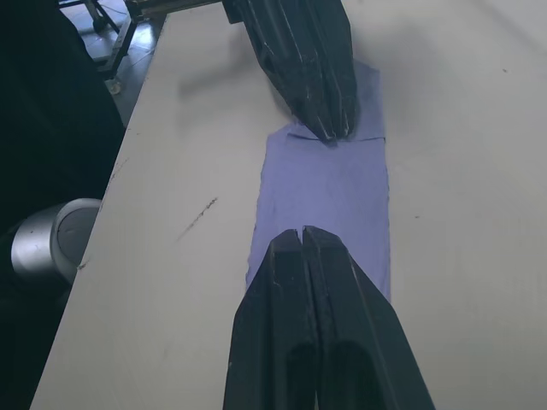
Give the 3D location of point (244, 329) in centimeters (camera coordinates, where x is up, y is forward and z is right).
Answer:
(-2.3, 6.1, -0.5)

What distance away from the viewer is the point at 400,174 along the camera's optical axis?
11.6cm

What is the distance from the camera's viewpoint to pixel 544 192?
0.347ft

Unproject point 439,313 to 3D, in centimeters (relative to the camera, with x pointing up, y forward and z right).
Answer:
(-2.9, 8.8, 4.4)

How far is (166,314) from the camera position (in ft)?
0.315

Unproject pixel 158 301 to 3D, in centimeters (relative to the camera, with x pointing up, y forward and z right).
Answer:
(-2.9, 9.9, -3.4)

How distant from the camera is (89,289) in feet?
0.328

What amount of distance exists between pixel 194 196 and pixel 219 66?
80 mm

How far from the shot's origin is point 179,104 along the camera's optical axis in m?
0.150

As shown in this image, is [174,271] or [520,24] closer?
[174,271]

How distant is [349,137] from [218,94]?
6.6cm

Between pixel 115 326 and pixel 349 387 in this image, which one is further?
pixel 115 326

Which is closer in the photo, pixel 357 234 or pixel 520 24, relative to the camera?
pixel 357 234

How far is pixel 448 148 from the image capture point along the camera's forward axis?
12.0 cm

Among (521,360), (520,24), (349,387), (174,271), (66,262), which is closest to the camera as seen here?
(349,387)

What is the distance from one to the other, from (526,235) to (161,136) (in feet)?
0.437

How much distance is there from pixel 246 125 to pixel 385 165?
57 millimetres

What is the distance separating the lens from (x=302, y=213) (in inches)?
4.20

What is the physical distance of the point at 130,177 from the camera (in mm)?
125

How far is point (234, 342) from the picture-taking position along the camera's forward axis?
0.198 ft

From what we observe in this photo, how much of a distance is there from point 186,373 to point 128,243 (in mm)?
46

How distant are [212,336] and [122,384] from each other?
0.085 feet

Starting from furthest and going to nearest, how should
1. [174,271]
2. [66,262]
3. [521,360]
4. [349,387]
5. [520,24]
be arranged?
[66,262] > [520,24] > [174,271] > [521,360] > [349,387]
